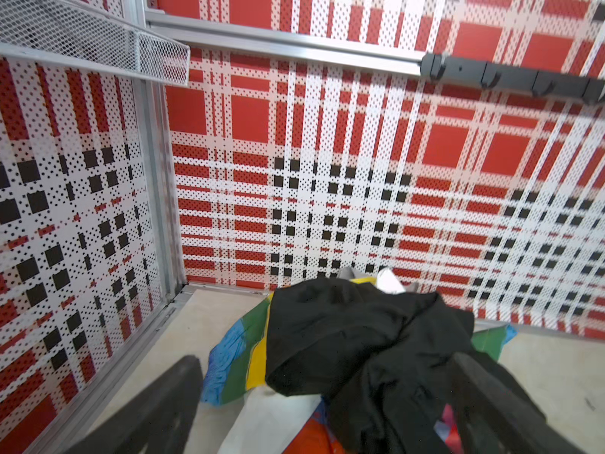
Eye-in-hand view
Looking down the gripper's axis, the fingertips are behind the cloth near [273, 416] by 3.5 inches.
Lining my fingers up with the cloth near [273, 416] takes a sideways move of 1.9 inches left.
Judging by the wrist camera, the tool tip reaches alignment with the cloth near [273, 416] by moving down.
